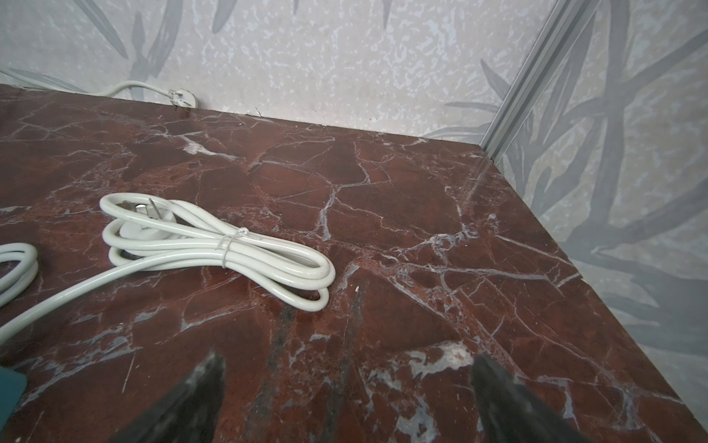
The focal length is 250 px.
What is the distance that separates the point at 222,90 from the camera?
1.298 feet

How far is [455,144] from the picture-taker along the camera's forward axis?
0.427m

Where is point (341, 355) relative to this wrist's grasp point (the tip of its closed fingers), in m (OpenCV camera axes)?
(-0.001, 0.036, 0.080)

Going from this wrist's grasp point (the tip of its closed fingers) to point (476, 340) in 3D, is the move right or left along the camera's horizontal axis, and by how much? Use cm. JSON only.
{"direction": "right", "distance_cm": 10.5}

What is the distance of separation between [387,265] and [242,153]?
0.224 m

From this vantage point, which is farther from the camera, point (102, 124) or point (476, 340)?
point (102, 124)

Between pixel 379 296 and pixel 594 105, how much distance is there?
0.367 meters

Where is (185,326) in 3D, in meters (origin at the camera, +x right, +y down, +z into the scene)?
(-0.109, 0.066, 0.172)

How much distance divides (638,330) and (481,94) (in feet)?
1.168

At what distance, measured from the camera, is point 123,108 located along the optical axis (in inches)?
13.53

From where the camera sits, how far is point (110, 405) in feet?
0.453

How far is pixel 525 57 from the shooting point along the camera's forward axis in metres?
0.388

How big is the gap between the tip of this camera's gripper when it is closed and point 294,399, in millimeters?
83

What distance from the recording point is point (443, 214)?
0.973 ft

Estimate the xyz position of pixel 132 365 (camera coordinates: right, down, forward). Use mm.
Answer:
(-129, 81, 152)

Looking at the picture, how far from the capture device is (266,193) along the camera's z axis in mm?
272

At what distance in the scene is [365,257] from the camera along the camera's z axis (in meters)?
0.235

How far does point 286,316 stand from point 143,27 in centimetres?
41.9

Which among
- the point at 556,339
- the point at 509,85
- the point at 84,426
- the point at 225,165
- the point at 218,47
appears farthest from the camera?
the point at 509,85

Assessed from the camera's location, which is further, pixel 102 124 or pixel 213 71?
pixel 213 71

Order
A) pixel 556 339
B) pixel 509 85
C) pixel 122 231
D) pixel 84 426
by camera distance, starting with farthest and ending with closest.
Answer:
pixel 509 85 → pixel 556 339 → pixel 122 231 → pixel 84 426

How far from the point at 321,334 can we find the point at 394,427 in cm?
6.9

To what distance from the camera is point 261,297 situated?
193 mm

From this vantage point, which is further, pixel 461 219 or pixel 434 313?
pixel 461 219

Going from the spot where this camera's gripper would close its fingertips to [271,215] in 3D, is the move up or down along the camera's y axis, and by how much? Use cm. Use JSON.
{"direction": "up", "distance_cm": 5.7}

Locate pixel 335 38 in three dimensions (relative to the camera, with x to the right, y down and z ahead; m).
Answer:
(-0.013, -0.250, 0.361)

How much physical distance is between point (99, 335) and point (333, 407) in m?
0.155
